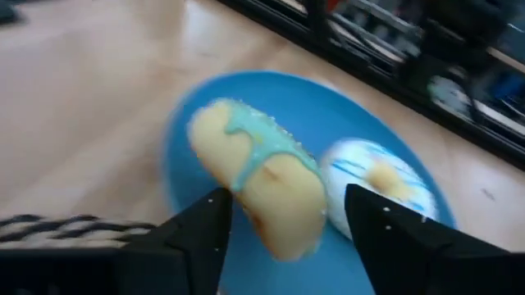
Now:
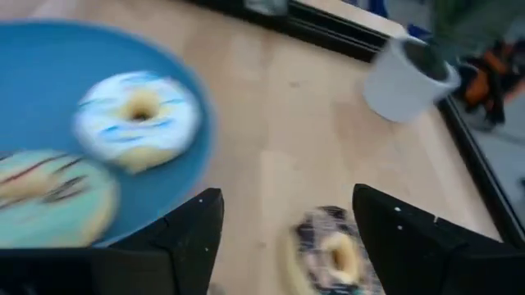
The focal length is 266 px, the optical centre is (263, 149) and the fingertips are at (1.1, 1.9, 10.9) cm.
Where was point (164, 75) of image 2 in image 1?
[392, 153]
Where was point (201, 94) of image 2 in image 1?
[433, 185]
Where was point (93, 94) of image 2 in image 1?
[344, 154]
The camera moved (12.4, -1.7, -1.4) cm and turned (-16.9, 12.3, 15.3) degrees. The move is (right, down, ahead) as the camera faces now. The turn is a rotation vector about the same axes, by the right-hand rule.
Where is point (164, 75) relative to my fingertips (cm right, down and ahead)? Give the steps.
Match in image 1: (392, 153)
Lens distortion: small
Without the rotation = (392, 153) rotated by (16.9, -12.3, -15.3) degrees = (319, 49)
Shift in x = 319 - 164 = 155 px
Pixels from centre = 319 - 263 = 56 px
Depth = (focal length * move right - pixels from centre * move ahead) / shift = (266 * 12.4 - 56 * (-1.4)) / 155 = (3298.4 - (-78.4)) / 155 = 3376.8 / 155 = 21.8 cm
Right of the camera = (x - centre x) * depth / focal length = (164 - 263) * 21.8 / 266 = -8.1 cm
Down from the camera = (y - centre y) * depth / focal length = (75 - 149) * 21.8 / 266 = -6.1 cm
Offset = (right, down, depth) - fingertips = (-8.1, -6.1, 21.8) - (1.1, 1.9, 10.9) = (-9.2, -8.0, 10.9) cm
Is that point where the fingertips would close? no
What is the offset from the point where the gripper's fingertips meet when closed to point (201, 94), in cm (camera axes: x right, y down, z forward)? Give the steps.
Match in image 1: (433, 185)
Lens distortion: small
Without the rotation = (433, 185) rotated by (16.9, -12.3, -15.3) degrees = (358, 71)
Shift in x = 358 - 201 = 157 px
Pixels from centre = 358 - 263 = 95 px
Depth = (focal length * move right - pixels from centre * move ahead) / shift = (266 * 12.4 - 95 * (-1.4)) / 157 = (3298.4 - (-133)) / 157 = 3431.4 / 157 = 21.9 cm
Right of the camera = (x - centre x) * depth / focal length = (201 - 263) * 21.9 / 266 = -5.1 cm
Down from the camera = (y - centre y) * depth / focal length = (94 - 149) * 21.9 / 266 = -4.5 cm
Offset = (right, down, depth) - fingertips = (-5.1, -4.5, 21.9) - (1.1, 1.9, 10.9) = (-6.2, -6.4, 11.0) cm
Is that point where the fingertips would close? no
